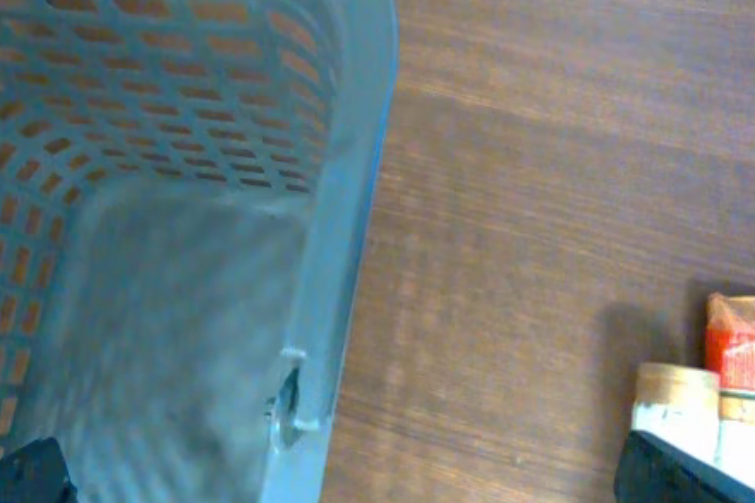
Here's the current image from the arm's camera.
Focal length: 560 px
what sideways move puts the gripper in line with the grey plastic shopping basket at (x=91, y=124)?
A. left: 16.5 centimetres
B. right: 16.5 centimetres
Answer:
A. left: 16.5 centimetres
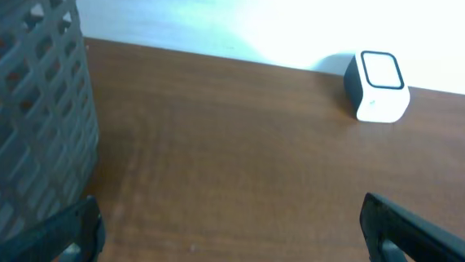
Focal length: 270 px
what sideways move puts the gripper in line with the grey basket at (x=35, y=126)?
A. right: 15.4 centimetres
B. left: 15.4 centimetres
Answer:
B. left: 15.4 centimetres
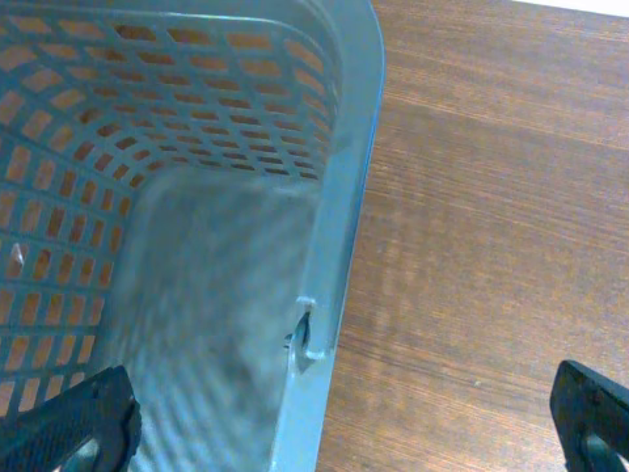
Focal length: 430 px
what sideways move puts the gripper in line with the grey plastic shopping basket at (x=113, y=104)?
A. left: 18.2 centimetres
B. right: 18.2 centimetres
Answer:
A. left: 18.2 centimetres
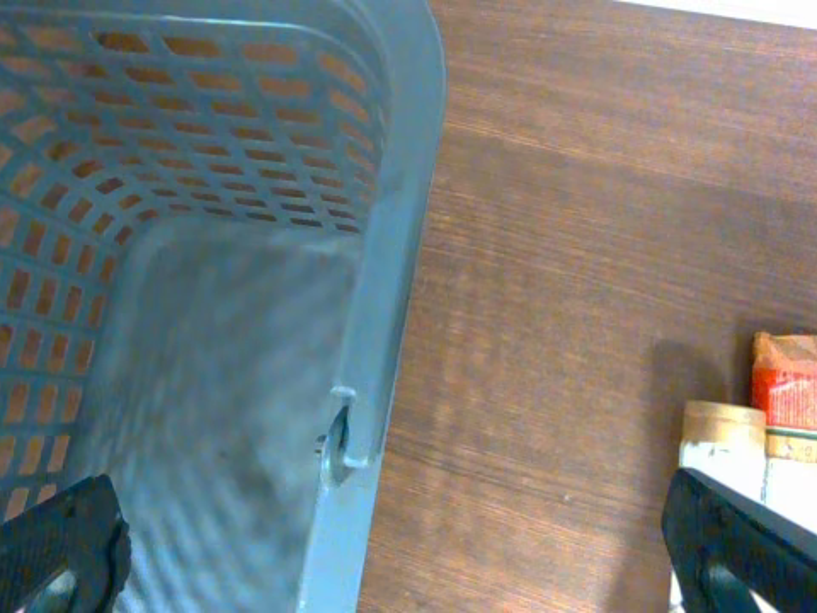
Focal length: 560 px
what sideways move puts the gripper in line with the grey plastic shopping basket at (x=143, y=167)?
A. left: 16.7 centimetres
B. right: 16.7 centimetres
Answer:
A. left: 16.7 centimetres
